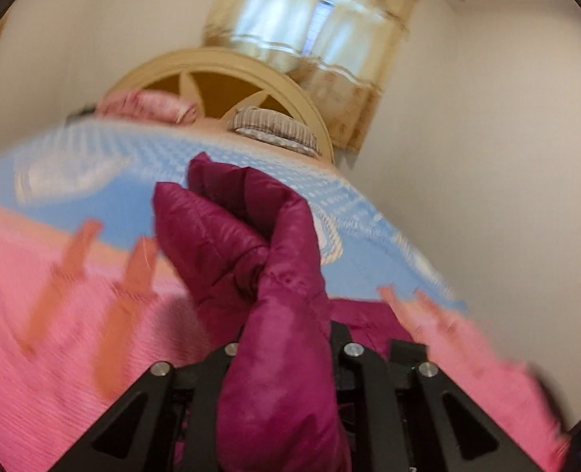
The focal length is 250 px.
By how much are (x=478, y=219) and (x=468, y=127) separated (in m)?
0.696

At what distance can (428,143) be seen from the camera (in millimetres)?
1687

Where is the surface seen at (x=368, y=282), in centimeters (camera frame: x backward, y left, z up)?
(-49.8, -16.6, -9.9)

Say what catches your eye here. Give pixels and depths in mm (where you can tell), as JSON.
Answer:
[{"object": "cream headboard", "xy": [221, 86], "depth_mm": 1408}, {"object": "striped pillow", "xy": [274, 130], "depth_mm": 1385}, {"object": "bed cover", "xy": [61, 347]}, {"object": "pink folded blanket", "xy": [149, 108], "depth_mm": 978}, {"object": "curtained window", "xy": [314, 46]}, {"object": "jacket", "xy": [262, 247]}]

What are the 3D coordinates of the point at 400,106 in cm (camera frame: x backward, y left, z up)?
(-176.2, -94.7, 112.3)

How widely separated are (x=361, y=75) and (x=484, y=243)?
147.9cm

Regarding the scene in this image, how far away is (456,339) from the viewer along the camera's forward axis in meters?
0.419

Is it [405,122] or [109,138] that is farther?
[405,122]

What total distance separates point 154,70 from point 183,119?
0.641 m

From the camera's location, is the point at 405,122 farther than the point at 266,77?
Yes

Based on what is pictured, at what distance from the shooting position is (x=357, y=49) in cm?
143.2

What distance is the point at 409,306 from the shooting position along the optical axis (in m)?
0.476

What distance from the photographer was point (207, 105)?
1.458 meters

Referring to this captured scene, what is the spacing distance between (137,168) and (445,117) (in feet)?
6.733

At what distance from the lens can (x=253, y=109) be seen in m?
1.413

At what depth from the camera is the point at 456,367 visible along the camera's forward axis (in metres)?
0.342

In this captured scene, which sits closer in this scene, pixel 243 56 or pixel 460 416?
pixel 460 416

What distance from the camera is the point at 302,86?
1563 millimetres
